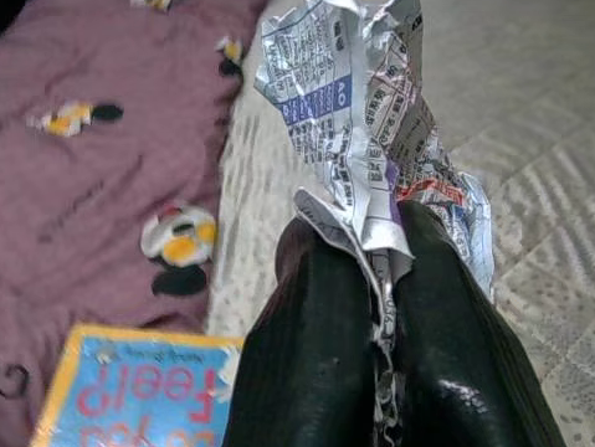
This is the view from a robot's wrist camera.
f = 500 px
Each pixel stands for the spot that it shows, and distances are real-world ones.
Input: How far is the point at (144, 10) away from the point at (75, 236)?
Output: Close to 63.3 centimeters.
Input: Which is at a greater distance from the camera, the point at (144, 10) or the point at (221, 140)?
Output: That's the point at (144, 10).
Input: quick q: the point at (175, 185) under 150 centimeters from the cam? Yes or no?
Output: yes
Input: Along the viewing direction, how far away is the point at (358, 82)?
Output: Its depth is about 8.5 centimeters.
